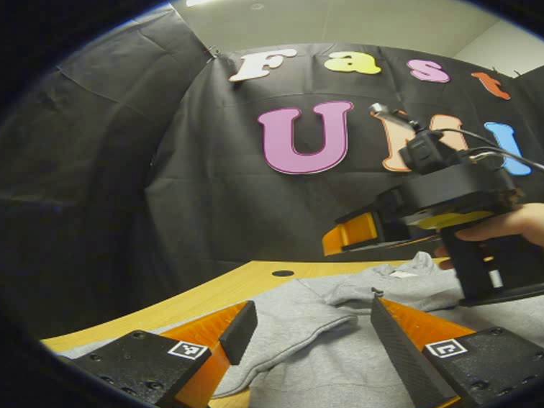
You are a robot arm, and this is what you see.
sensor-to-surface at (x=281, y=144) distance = 66.0 centimeters
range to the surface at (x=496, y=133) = 47.8 centimeters
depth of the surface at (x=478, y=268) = 12.4 centimeters
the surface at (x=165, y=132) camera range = 77.3 centimeters
